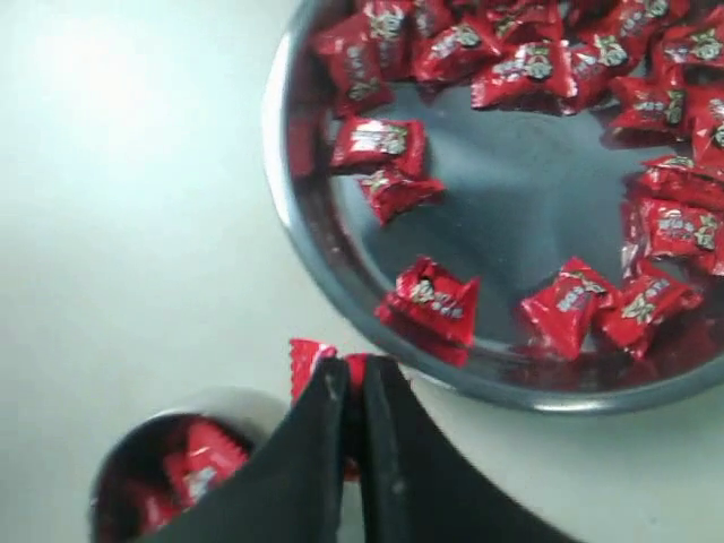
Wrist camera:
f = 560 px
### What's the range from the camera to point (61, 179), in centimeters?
28.1

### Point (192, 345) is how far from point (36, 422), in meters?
0.081

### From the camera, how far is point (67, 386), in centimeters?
26.4

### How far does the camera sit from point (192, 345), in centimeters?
26.2

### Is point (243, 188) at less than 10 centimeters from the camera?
No

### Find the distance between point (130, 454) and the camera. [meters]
0.183

